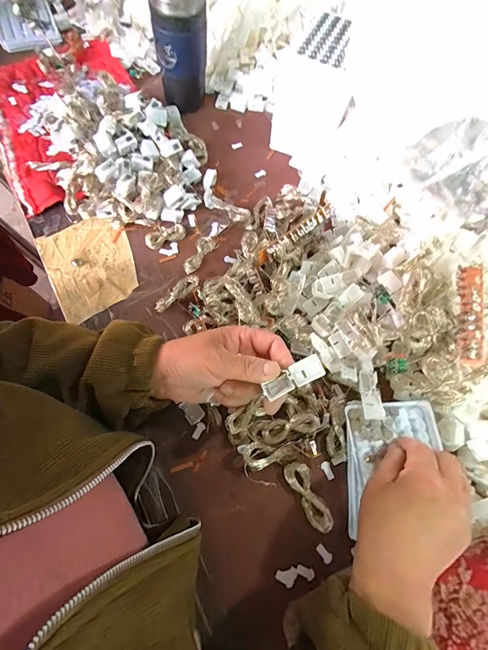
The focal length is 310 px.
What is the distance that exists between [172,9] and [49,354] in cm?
43.1

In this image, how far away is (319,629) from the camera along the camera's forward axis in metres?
0.23

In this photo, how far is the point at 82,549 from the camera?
21.9 cm

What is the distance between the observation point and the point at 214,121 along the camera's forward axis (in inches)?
19.28

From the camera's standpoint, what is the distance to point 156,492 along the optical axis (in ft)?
1.06

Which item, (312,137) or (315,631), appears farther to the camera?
(312,137)

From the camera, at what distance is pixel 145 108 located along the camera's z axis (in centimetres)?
41.1

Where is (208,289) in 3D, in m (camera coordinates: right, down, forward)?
(-0.043, -0.045, 0.380)

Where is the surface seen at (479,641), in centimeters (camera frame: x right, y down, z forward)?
(18.7, 25.0, 26.6)

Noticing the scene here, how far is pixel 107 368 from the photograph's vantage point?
272 millimetres

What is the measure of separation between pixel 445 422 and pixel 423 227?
0.780 feet

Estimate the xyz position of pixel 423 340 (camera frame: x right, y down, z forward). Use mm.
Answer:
(197, 16, 349)

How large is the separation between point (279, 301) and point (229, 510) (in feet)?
0.73

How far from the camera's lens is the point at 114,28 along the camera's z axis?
479 mm

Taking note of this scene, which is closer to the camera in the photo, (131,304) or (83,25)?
(131,304)

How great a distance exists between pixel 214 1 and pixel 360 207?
0.41m

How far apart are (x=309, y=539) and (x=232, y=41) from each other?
2.262 feet

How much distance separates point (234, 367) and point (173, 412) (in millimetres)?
118

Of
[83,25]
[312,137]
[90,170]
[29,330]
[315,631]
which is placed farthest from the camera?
[83,25]

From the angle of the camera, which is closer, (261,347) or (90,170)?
(261,347)

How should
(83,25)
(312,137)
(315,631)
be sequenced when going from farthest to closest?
(83,25) > (312,137) > (315,631)

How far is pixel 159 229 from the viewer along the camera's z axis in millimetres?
407

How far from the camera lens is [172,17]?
37.2 cm
